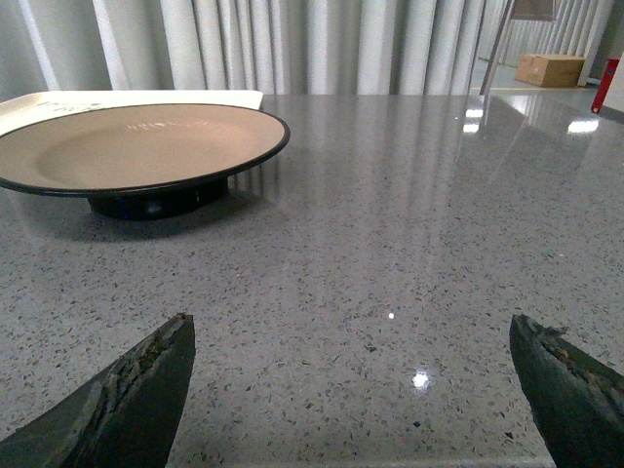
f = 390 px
Depth to pixel x=82, y=74, please. Around 70.3 cm.
What distance is pixel x=129, y=86 from the camera at? Around 68.0 cm.
Distance of pixel x=153, y=308 from the lens? Around 20.4 cm.
Given pixel x=75, y=29 and pixel x=80, y=435, return the one closer to the camera. Pixel x=80, y=435.
Pixel x=233, y=350 or pixel x=375, y=262: which one is farther away from the camera? Pixel x=375, y=262.
Not the pixel distance, the real one: how far is pixel x=233, y=350 from pixel x=80, y=435? Around 12.0 cm.
how far pixel x=153, y=308 from pixel x=129, y=86 Around 61.5 cm.
